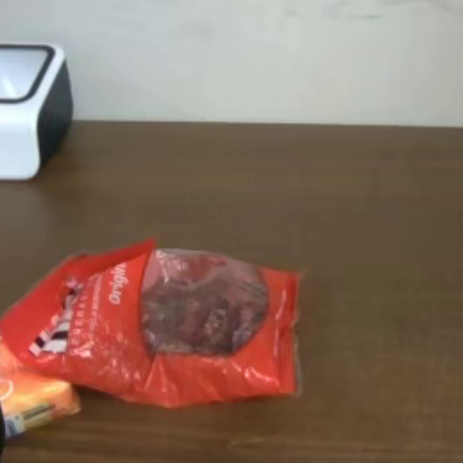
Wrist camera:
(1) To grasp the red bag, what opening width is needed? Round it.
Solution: 3in
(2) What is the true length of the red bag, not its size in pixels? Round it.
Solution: 6in
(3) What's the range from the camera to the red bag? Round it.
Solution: 12in
